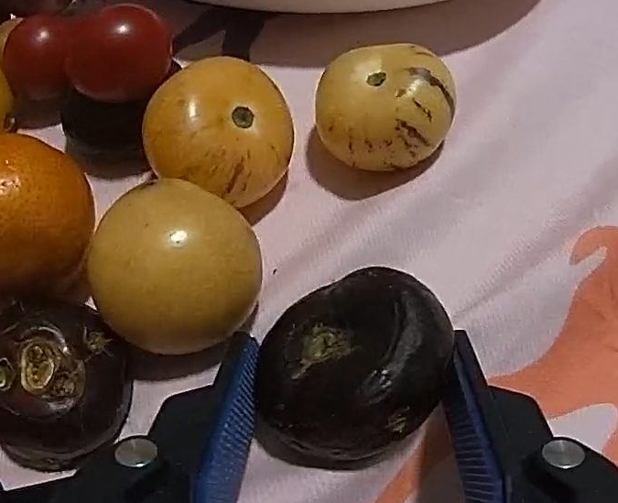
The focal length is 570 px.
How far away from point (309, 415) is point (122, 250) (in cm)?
5.0

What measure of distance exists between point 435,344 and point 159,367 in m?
0.067

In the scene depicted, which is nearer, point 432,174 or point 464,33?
point 432,174

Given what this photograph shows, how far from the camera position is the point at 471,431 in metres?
0.090

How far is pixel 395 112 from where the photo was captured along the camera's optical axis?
0.146 metres

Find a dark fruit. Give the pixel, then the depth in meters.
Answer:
[357,368], 0.107 meters

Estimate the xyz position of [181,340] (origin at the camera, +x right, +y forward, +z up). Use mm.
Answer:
(-28, 119, -19)

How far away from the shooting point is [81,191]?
5.16 inches

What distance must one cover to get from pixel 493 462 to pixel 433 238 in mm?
82

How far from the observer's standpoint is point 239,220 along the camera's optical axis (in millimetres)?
122

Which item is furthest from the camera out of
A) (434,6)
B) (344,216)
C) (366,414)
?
(434,6)

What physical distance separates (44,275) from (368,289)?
0.076 meters

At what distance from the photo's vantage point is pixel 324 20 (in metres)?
0.211

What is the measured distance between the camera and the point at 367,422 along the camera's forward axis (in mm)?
105

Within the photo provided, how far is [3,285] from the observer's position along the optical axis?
11.9cm

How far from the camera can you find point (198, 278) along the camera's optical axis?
112mm

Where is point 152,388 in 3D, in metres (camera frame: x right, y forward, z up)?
(-0.038, 0.132, -0.034)

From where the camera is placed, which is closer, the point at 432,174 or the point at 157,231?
the point at 157,231
